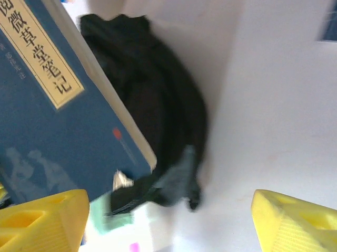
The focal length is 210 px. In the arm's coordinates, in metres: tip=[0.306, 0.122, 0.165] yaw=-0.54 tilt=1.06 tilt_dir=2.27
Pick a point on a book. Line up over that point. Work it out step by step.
Book: at (48, 105)
Where the gripper would land: (328, 150)
Gap right in the image ≈ -0.112 m
Gap up in the image ≈ 0.037 m
Image right, in the arm's axes = (cos(yaw), sin(yaw)) = (cos(-0.54), sin(-0.54)) = (0.858, -0.514)
Image up, in the arm's axes = (-sin(yaw), cos(yaw)) = (0.514, 0.858)
Move = gap right × image right + gap up × image up = -0.112 × (0.858, -0.514) + 0.037 × (0.514, 0.858) = (-0.077, 0.089) m
Goal = tip + move = (0.306, 0.122) + (-0.077, 0.089) = (0.229, 0.211) m
Distance to move = √((-0.077)² + 0.089²) = 0.118 m
Lined up before moving (within 0.02 m)? 0.118 ≥ 0.02, so no
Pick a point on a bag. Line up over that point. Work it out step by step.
Bag: at (158, 105)
Where the gripper would land: (328, 150)
Gap right in the image ≈ -0.166 m
Gap up in the image ≈ 0.029 m
Image right, in the arm's axes = (cos(yaw), sin(yaw)) = (cos(-0.54), sin(-0.54)) = (0.858, -0.514)
Image up, in the arm's axes = (-sin(yaw), cos(yaw)) = (0.514, 0.858)
Move = gap right × image right + gap up × image up = -0.166 × (0.858, -0.514) + 0.029 × (0.514, 0.858) = (-0.128, 0.110) m
Goal = tip + move = (0.306, 0.122) + (-0.128, 0.110) = (0.178, 0.232) m
Distance to move = √((-0.128)² + 0.110²) = 0.169 m
Lined up before moving (within 0.02 m)? 0.169 ≥ 0.02, so no
